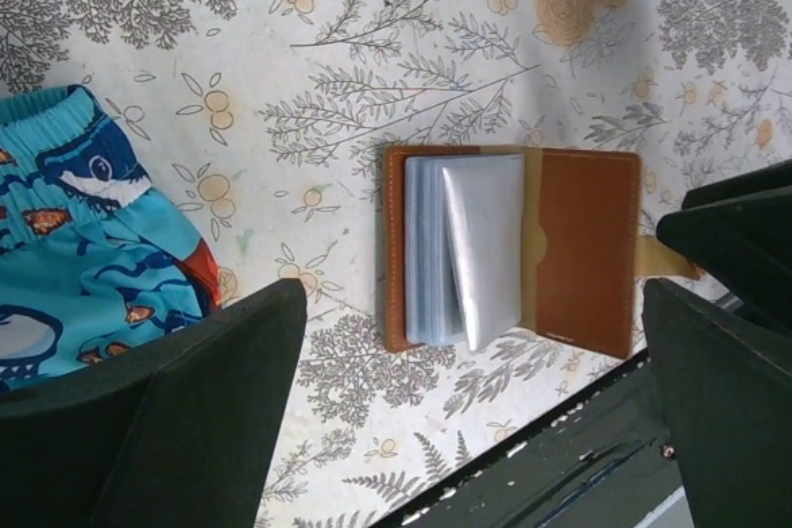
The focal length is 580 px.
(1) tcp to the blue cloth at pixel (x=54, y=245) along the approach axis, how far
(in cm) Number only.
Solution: 3.9
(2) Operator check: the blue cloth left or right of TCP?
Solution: left
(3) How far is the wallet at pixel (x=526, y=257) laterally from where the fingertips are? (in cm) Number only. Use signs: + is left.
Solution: -2.5
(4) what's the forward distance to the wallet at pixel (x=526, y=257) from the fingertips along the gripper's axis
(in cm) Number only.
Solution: 10.0
